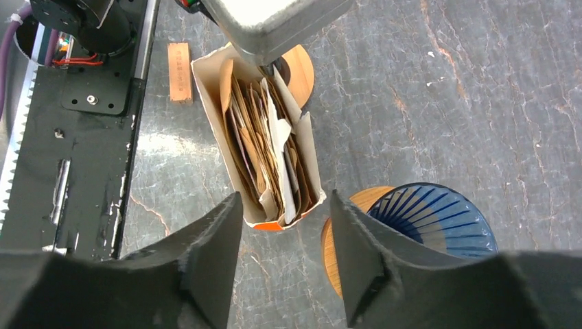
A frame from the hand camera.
Camera-to-spot at pixel [33, 56] range?
[A] 56 centimeters
[B] 35 centimeters
[C] 22 centimeters
[D] 14 centimeters
Answer:
B
Which is further off, the spot at pixel [355, 77] or the spot at pixel [485, 232]?
[A] the spot at pixel [355, 77]
[B] the spot at pixel [485, 232]
Answer:
A
how far away is the spot at pixel [302, 90] from the camera in this shot
[A] 36 centimeters
[B] 19 centimeters
[C] 68 centimeters
[D] 10 centimeters
Answer:
A
